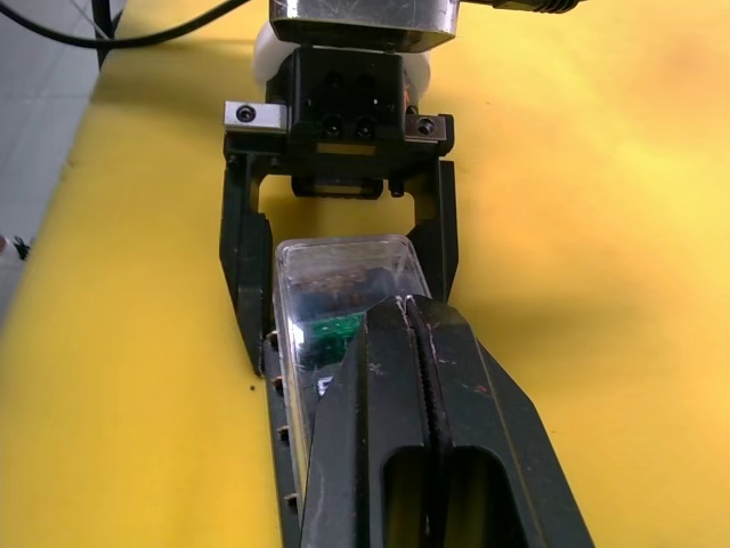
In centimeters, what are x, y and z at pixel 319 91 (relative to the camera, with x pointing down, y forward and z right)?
(-5.4, 13.9, -1.4)

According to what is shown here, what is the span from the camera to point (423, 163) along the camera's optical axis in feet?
0.542

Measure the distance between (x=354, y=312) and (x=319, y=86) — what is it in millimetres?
72

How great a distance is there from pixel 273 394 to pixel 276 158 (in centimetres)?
8.0

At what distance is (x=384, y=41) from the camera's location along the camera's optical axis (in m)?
0.105

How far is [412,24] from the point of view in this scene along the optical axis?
9.0 cm

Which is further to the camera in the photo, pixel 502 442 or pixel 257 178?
pixel 257 178

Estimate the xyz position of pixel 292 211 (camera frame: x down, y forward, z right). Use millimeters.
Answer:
(-24, 194, -31)

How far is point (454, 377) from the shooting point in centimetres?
6.6

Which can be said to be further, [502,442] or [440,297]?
[440,297]

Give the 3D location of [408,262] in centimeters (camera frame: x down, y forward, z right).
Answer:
(-0.1, 13.0, 1.3)

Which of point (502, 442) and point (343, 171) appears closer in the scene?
point (502, 442)

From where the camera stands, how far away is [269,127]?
0.146 m

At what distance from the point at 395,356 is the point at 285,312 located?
5.5 centimetres

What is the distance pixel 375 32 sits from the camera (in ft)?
0.310

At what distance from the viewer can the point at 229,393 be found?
0.145 meters

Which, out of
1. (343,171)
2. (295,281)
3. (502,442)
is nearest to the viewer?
(502,442)

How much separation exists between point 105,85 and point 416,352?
0.813 ft

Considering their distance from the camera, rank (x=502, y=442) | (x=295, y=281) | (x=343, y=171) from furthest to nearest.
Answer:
(x=343, y=171) → (x=295, y=281) → (x=502, y=442)

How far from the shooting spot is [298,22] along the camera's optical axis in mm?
89

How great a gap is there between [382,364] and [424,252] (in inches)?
3.91

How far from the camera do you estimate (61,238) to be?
0.179 meters
